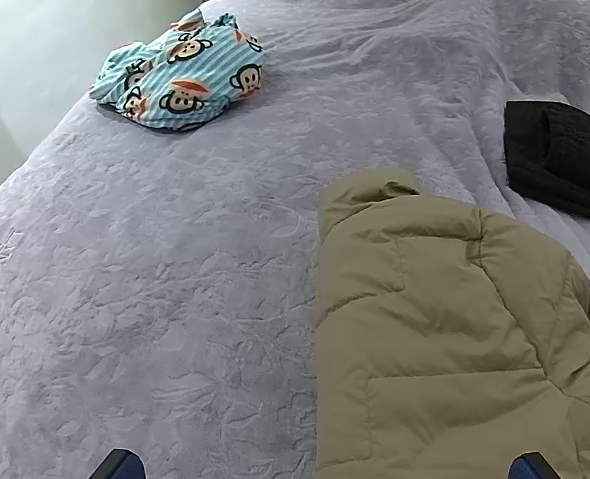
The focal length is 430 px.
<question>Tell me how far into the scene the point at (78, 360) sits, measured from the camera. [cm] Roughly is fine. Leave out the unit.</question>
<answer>40</answer>
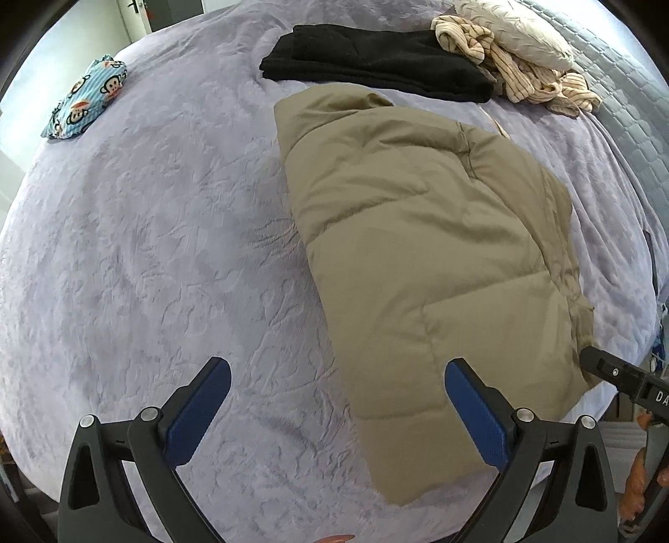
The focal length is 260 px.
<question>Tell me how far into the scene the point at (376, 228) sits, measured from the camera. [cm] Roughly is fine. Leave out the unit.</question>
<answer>16</answer>
